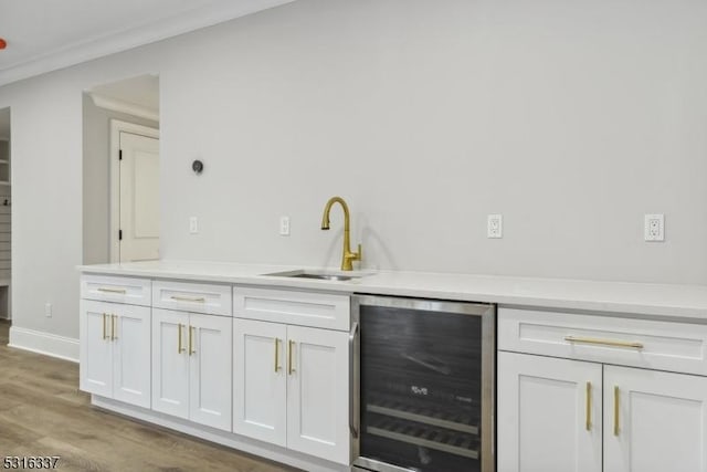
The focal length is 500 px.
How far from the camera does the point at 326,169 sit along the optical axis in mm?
2855

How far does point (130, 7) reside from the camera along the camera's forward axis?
10.8 feet

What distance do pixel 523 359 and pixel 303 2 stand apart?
233 centimetres

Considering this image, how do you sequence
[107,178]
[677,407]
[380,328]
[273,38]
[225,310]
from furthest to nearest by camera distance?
[107,178], [273,38], [225,310], [380,328], [677,407]

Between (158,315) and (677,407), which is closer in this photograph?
(677,407)

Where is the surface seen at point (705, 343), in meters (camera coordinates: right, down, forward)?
(1.07, 0.33, 1.52)

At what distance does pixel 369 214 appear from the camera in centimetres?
273

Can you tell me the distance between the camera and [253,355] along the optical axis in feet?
7.84

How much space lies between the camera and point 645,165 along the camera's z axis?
2107 millimetres

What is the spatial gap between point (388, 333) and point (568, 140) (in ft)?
3.88

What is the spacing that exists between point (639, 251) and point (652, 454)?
863mm

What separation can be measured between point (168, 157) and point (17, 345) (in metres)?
2.65

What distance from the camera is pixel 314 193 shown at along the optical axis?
2896mm

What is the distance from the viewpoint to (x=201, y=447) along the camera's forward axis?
2.56 meters

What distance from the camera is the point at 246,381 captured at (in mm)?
2406

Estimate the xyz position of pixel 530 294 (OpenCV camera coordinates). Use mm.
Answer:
(637, 210, 1798)

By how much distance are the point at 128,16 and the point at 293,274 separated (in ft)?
7.22

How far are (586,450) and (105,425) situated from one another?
2488 mm

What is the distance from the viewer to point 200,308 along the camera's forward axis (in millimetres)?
2561

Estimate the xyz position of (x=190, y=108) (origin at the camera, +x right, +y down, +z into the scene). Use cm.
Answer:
(-111, -87, 341)

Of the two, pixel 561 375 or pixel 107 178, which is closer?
pixel 561 375

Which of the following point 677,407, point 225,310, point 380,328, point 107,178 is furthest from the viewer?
point 107,178
